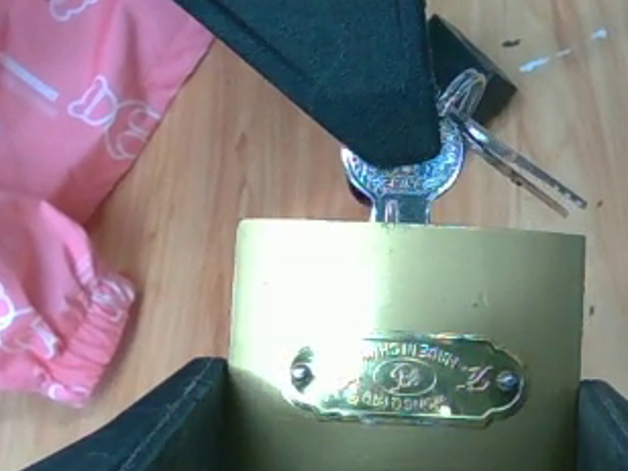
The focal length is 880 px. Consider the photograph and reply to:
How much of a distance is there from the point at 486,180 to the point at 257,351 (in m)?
0.261

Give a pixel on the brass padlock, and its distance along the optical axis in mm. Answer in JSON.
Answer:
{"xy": [408, 290], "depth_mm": 137}

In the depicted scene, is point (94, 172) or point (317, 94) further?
point (94, 172)

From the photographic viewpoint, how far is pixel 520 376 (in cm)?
13.2

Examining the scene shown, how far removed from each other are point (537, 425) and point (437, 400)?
0.053 ft

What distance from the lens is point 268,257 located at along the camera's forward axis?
0.142m

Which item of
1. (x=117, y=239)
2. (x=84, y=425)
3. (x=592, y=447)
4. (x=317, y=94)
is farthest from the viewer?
(x=117, y=239)

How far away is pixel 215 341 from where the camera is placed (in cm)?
47.2

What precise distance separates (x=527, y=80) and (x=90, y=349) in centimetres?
28.0

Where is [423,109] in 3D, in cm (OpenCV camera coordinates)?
(1.7, -2.0, 13.7)

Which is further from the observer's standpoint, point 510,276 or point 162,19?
point 162,19

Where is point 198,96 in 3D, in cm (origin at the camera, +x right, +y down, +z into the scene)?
(-7.0, -8.5, 56.3)

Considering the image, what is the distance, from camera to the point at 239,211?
1.625 feet

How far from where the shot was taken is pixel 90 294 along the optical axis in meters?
0.501

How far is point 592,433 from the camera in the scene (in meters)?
0.117

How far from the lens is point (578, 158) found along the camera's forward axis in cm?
35.4

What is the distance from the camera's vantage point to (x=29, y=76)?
562 millimetres

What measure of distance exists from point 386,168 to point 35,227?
382mm
